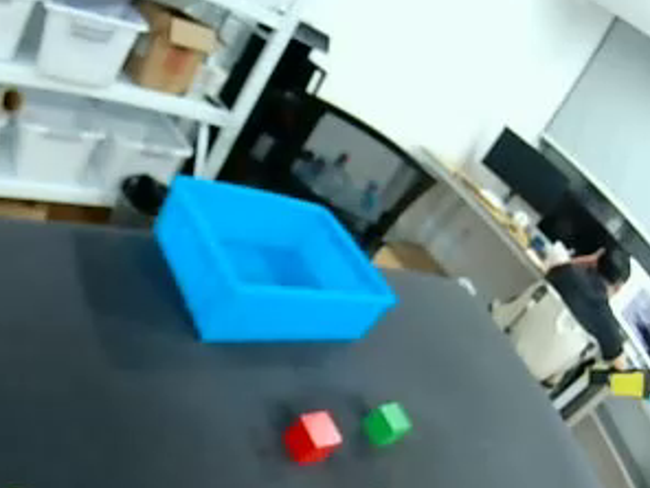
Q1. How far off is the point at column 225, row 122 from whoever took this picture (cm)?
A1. The depth is 158.9 cm.

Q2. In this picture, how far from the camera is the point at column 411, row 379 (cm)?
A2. It's about 55.9 cm away.

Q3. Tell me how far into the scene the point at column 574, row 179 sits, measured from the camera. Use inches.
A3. The point at column 574, row 179 sits about 124.3 in away.

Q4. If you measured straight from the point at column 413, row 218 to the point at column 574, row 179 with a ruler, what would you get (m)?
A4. Estimated: 1.336 m.

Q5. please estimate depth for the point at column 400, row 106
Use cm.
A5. Around 259.0 cm.

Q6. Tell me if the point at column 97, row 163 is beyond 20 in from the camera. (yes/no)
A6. Yes

